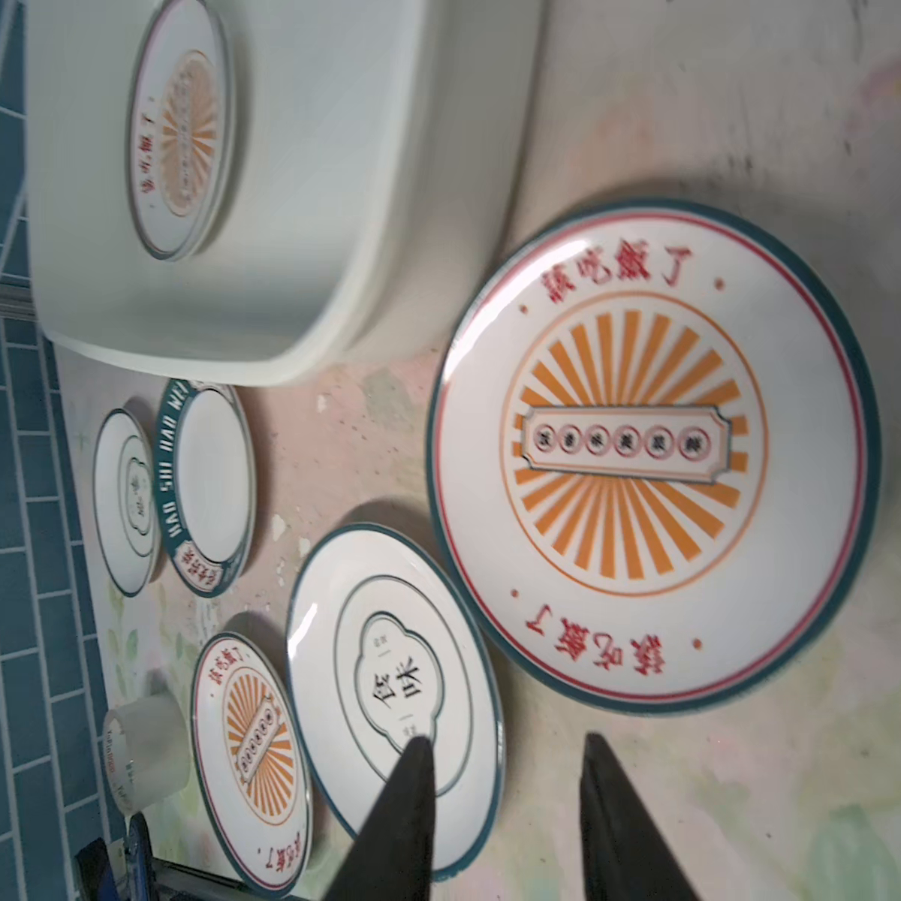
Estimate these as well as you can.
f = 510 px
Query: does the top plate seen at (x=653, y=498) fall within 5.9 cm of gripper tips
Result: No
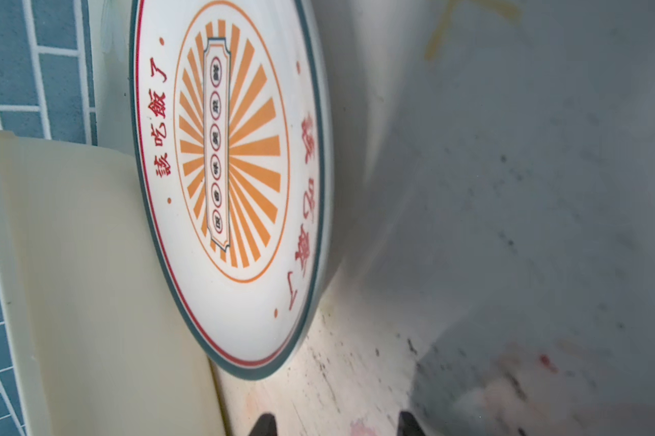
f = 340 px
Query: does the top plate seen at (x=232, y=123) fall within 7 cm of gripper tips
Result: No
